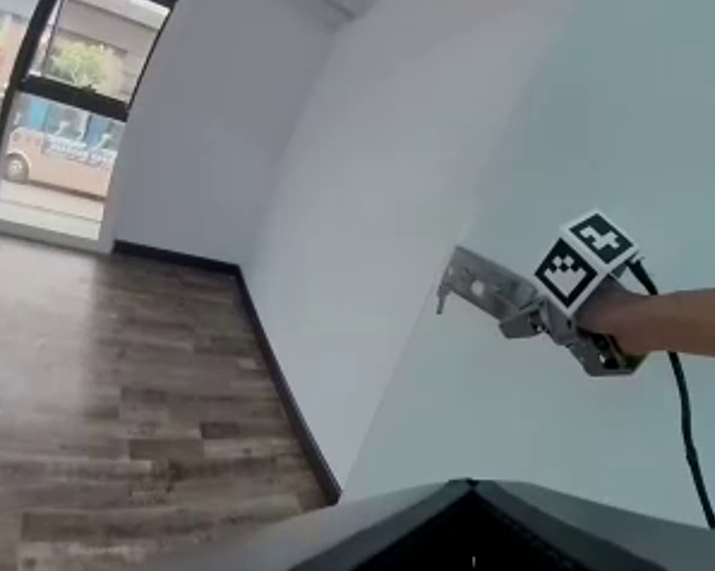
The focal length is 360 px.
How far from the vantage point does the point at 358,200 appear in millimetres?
1367

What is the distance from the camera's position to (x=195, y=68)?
2218mm

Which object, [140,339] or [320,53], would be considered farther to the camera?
[320,53]

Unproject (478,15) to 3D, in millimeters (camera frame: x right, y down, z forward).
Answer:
(338, -908, 1009)

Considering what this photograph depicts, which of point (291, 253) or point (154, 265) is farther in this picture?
point (154, 265)

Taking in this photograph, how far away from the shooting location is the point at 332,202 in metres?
1.58

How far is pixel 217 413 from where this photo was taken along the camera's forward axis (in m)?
1.50

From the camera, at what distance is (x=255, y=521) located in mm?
1087

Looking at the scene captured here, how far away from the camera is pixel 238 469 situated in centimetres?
127.5

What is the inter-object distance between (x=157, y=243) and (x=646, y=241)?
9.104 ft

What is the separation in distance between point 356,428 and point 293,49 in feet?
8.05

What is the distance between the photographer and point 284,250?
199.3 centimetres

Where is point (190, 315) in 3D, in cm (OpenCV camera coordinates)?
(-96.0, 16.2, 212.2)

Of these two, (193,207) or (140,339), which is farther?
(193,207)

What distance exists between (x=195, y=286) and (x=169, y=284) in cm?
17.3

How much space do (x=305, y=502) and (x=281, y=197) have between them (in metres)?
1.71

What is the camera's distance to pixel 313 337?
148.1 cm
